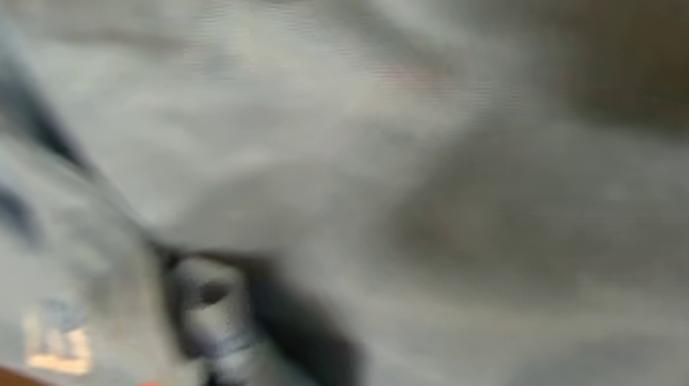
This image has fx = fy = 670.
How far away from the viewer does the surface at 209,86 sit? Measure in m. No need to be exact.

The camera is 0.18 m from the surface at 209,86.

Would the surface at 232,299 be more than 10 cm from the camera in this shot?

Yes.

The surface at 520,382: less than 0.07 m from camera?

No.

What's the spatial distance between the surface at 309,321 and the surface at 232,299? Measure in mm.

The distance is about 25 mm.

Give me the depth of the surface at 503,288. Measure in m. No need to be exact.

That's 0.17 m.

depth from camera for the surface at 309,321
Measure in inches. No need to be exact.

Maybe 8 in.

